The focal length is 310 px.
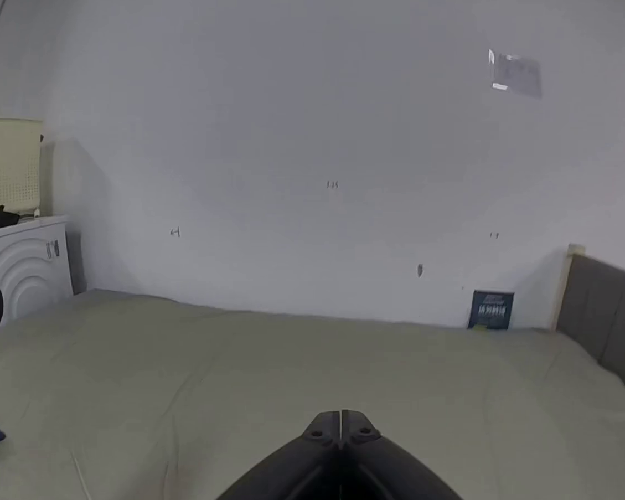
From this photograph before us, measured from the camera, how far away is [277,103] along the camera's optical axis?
110.2cm

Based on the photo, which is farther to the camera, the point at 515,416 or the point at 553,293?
the point at 553,293

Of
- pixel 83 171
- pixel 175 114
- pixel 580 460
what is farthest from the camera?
pixel 83 171

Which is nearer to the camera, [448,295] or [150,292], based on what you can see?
[448,295]

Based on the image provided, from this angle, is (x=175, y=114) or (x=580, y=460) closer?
(x=580, y=460)

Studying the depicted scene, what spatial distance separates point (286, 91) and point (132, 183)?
2.553ft

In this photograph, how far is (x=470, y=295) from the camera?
3.540 feet

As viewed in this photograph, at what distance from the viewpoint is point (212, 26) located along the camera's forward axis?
1091mm

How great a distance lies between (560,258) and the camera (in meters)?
0.985

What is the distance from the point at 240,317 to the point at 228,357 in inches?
11.12

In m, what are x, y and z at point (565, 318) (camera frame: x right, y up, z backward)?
(0.923, -0.231, -0.879)

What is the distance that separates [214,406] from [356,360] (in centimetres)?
38.4

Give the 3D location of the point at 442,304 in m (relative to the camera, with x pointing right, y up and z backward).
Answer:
(0.490, -0.202, -1.104)

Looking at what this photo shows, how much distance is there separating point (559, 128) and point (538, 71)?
9.64 inches

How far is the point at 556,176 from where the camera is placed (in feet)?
3.102

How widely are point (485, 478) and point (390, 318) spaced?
0.784 metres

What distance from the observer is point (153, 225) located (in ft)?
4.161

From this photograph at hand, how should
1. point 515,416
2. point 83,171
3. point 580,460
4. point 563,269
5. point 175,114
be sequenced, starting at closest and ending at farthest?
point 580,460, point 515,416, point 563,269, point 175,114, point 83,171

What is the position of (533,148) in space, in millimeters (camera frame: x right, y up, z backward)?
(812, 404, -951)

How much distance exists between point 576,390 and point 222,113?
1.475 meters

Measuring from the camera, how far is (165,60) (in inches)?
45.18

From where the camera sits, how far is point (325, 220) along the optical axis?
113.6 centimetres

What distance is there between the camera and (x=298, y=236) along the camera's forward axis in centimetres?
116.1
